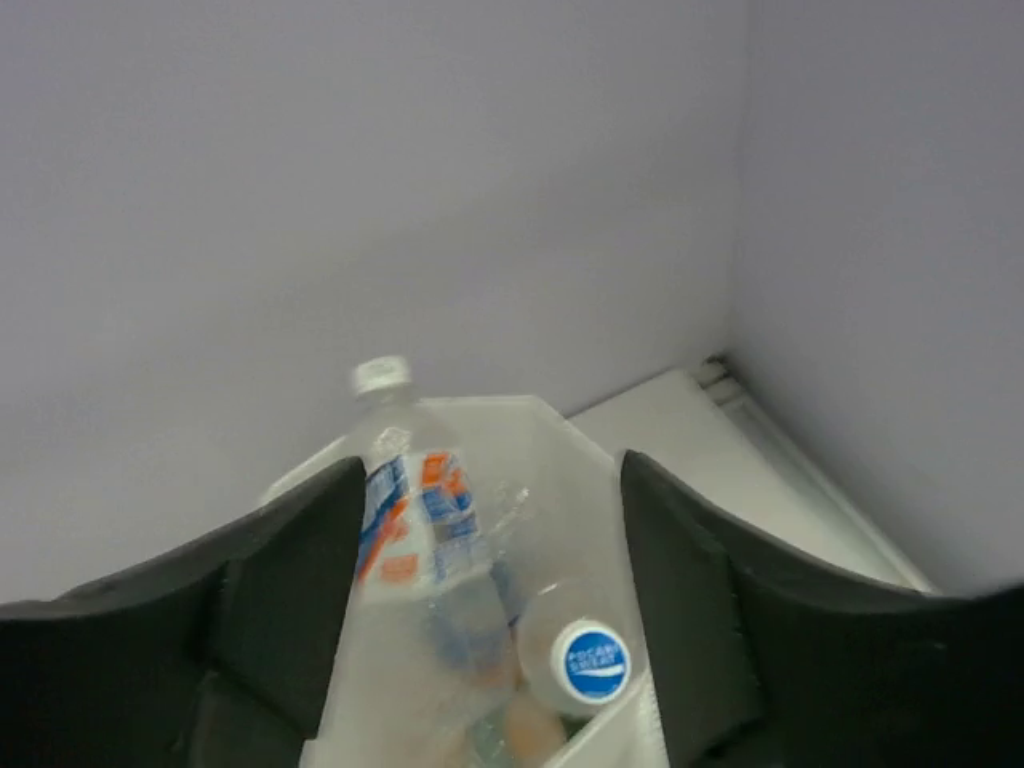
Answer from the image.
Query: Find the depth of the bin.
(1) 86mm
(2) 374mm
(3) 229mm
(4) 141mm
Result: 2
Query: Can I get the width of the blue label at (596, 656)? Roughly is fine.
Result: 25mm
Query: Please compute the straight-line distance between the blue label at (596, 656) and the bin at (517, 440).
(1) 318mm
(2) 147mm
Result: 2
